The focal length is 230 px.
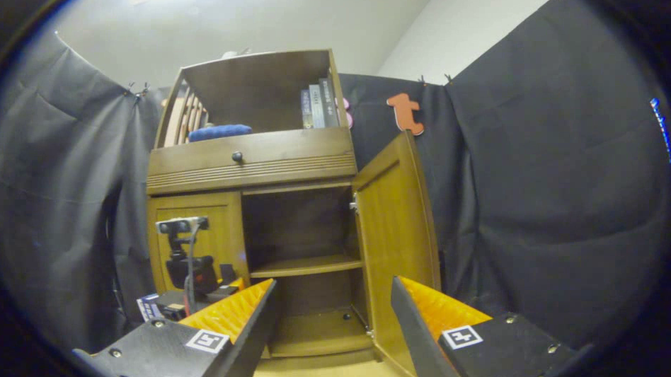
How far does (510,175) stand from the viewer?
840 millimetres

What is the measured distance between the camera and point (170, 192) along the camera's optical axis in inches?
18.00

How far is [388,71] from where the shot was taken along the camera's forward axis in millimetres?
2272

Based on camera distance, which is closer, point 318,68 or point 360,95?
point 318,68

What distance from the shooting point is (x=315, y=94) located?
0.755 m

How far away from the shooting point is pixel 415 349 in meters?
0.082

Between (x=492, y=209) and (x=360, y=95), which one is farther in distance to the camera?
(x=360, y=95)

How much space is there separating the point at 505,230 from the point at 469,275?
0.316 metres

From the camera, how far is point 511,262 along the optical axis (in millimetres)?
779

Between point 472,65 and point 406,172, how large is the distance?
136.4cm

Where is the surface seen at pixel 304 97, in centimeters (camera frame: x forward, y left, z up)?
(76.4, 11.4, 37.5)

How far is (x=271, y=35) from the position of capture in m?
1.790

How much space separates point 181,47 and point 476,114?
2719mm

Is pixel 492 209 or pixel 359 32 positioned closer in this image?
pixel 492 209

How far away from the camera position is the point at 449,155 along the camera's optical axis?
1081 mm

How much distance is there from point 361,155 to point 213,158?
674 mm

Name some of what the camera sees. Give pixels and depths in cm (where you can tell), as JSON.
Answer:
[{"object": "bottom board", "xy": [318, 334], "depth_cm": 61.6}, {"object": "wooden shelf", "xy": [303, 265]}, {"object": "brown wooden shoe cabinet", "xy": [250, 168], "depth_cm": 51.3}]

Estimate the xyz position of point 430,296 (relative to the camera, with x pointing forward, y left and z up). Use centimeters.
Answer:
(11.6, -5.8, -7.5)
